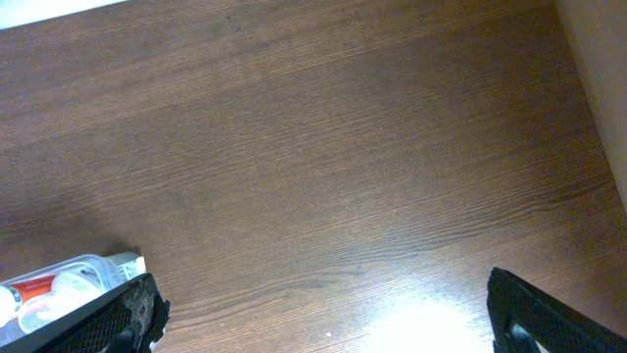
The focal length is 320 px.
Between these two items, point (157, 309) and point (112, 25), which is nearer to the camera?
point (157, 309)

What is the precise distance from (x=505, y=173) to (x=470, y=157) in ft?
0.171

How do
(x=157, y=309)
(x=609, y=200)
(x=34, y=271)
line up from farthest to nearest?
(x=609, y=200), (x=34, y=271), (x=157, y=309)

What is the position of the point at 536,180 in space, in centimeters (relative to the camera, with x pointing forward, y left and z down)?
(42.7, -30.6, 0.7)

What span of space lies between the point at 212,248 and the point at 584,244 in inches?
19.40

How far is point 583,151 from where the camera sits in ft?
1.425

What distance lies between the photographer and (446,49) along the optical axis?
1.419 feet

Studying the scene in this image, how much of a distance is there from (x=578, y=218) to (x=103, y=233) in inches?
24.35

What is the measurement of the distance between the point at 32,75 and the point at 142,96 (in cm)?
13.7

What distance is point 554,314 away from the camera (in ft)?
0.220

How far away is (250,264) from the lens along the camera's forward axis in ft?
1.293

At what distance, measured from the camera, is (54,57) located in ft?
1.305

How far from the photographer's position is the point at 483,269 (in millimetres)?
413

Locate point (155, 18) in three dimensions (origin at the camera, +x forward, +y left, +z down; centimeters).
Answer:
(41.0, 20.2, -20.5)

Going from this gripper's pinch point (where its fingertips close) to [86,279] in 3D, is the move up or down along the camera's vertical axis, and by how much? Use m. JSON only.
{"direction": "down", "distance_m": 0.060}

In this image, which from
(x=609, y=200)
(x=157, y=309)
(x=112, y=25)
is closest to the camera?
(x=157, y=309)

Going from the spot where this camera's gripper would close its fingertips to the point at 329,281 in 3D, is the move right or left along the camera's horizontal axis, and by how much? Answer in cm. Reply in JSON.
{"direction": "right", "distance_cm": 2.4}

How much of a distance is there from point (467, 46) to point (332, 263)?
0.346 metres

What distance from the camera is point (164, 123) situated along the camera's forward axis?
40.0 centimetres

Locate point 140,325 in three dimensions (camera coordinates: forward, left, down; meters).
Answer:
(0.080, 0.043, 0.038)

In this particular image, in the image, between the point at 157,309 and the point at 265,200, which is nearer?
the point at 157,309

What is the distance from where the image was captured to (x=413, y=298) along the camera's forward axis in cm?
40.5

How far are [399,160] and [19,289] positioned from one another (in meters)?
0.405

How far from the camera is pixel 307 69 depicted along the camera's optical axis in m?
0.418

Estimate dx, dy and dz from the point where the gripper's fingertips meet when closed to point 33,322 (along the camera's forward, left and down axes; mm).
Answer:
(164, 227, 86)

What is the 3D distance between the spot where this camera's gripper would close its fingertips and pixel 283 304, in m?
0.325
